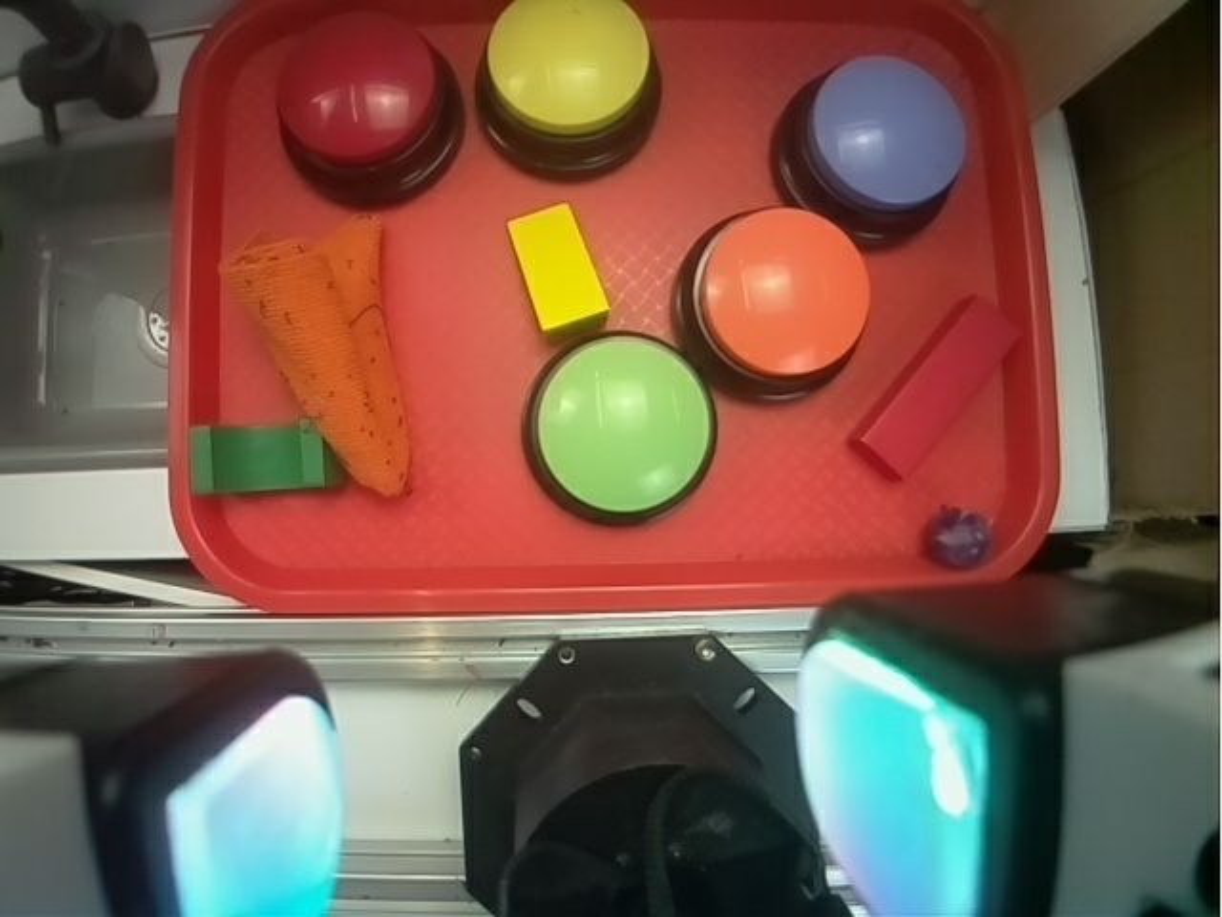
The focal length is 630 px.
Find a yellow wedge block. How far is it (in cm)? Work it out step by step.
Position in the image: (558, 268)
Endpoints: (525, 283), (592, 260)
Apparent span = sqrt((592 - 525)^2 + (283 - 260)^2) = 71 px
True span ≈ 3.1 cm
Distance from the camera = focal length * true span / apparent span = 630 * 3.1 / 71 = 27.5 cm
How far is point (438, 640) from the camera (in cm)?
28.6
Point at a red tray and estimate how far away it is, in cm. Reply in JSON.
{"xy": [212, 554], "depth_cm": 27.8}
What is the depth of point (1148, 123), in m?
0.268
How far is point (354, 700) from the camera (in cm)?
28.7
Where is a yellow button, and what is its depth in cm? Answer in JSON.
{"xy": [568, 73], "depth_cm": 25.8}
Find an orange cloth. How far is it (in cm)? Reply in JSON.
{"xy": [329, 344], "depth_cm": 24.0}
